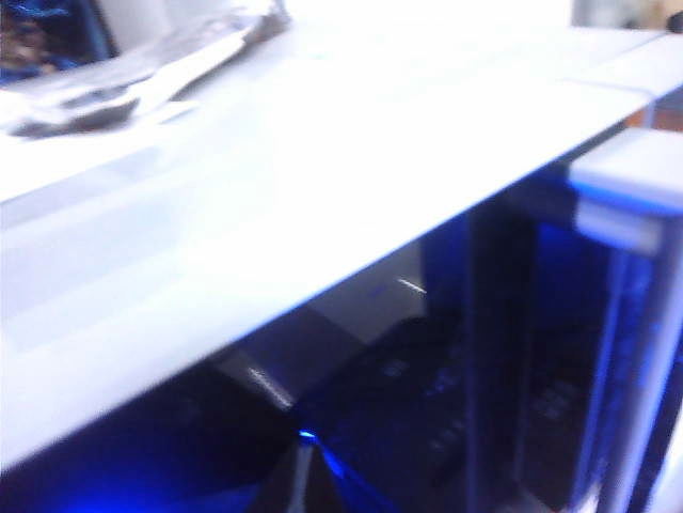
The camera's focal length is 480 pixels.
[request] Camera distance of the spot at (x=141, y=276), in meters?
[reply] 0.096
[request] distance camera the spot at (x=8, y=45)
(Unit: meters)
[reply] 0.411
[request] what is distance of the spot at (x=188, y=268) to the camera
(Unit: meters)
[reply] 0.095
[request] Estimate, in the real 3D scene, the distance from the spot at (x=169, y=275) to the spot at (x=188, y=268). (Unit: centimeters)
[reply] 0.4
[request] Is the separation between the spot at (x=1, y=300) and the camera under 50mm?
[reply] no
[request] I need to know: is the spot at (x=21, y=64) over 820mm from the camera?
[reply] no
